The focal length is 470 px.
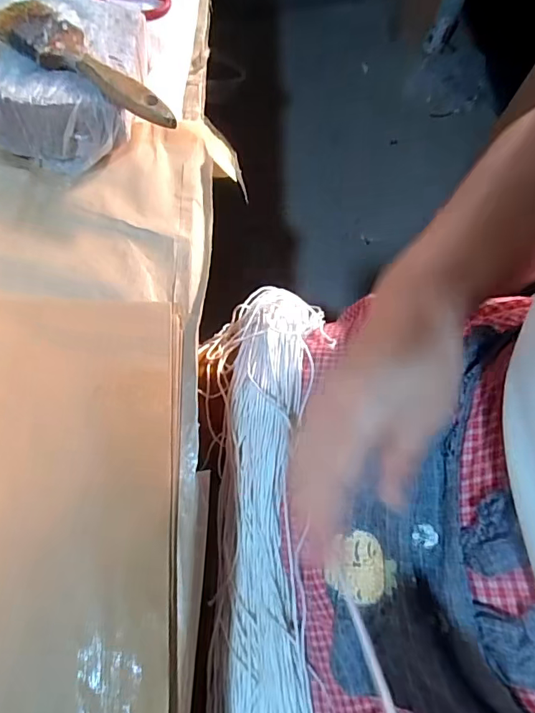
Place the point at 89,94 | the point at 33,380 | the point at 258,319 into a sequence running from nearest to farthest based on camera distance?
the point at 33,380 < the point at 89,94 < the point at 258,319

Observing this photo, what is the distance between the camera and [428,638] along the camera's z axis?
25.7 centimetres

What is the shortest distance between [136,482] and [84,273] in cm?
17.4

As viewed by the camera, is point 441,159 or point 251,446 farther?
point 441,159

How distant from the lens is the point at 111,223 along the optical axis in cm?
38.4

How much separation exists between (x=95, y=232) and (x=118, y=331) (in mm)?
104

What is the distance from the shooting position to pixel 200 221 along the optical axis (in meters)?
0.395

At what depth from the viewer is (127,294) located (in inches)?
14.29

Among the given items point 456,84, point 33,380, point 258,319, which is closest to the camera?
point 33,380

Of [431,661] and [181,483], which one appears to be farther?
[181,483]

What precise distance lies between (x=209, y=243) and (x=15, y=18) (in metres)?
0.235

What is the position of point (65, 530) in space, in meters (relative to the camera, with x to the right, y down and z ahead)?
(-0.132, 0.113, 0.287)

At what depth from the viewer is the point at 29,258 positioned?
1.179ft

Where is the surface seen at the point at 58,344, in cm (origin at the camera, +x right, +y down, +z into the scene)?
(-15.1, -0.8, 31.8)

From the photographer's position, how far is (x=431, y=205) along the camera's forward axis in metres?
1.448

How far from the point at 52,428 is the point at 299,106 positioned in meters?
1.393

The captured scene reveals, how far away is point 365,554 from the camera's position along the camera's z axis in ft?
0.954

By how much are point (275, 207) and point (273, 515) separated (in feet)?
3.325

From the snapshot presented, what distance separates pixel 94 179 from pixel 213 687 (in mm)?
446

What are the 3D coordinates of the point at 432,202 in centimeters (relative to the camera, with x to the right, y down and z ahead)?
(46.1, -44.8, 144.3)

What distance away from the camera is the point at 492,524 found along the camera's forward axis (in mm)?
240

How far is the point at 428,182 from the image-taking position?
1427 millimetres

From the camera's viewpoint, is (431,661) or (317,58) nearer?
(431,661)
